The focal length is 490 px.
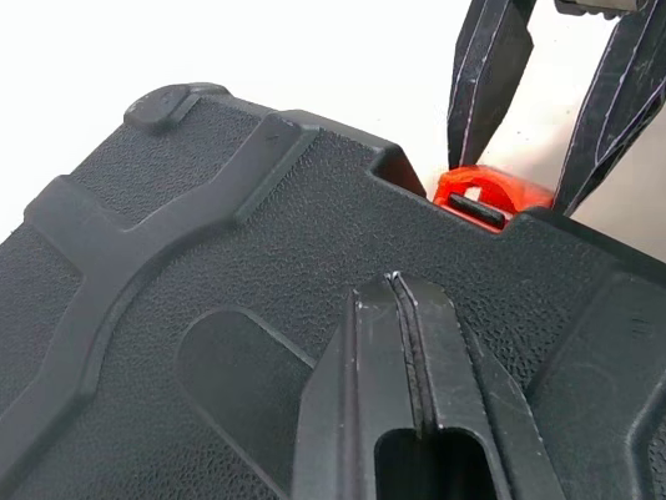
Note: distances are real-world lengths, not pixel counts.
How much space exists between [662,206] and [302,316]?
4.63 inches

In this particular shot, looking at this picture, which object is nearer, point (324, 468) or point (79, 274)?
point (324, 468)

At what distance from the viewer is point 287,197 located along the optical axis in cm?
14.0

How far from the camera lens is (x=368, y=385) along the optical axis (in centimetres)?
6.3

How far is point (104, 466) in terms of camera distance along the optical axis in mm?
122

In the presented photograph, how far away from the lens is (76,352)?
0.452ft

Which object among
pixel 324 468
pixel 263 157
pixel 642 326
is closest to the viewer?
pixel 324 468

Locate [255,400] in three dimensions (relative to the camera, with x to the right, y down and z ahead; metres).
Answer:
(-0.018, 0.035, 0.113)

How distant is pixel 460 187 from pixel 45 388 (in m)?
0.127

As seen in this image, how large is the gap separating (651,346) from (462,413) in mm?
56

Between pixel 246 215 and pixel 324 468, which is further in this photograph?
pixel 246 215

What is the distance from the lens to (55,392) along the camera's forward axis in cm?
13.4

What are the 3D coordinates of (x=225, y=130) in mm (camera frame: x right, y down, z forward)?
(-35, -38, 161)

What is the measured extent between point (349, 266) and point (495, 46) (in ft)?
0.248

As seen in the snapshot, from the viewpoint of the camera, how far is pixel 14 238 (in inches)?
6.83

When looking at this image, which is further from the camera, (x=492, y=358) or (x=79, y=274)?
(x=79, y=274)

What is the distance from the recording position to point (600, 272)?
102 mm

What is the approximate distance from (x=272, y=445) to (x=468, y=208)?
0.076 meters

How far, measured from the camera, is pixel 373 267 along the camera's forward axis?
4.74 inches

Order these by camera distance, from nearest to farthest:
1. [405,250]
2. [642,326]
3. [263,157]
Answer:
[642,326]
[405,250]
[263,157]

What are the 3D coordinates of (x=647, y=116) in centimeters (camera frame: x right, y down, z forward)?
(7.5, -3.2, 11.5)

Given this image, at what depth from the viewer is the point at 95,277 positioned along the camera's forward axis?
0.148m

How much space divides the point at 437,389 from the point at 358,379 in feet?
0.033
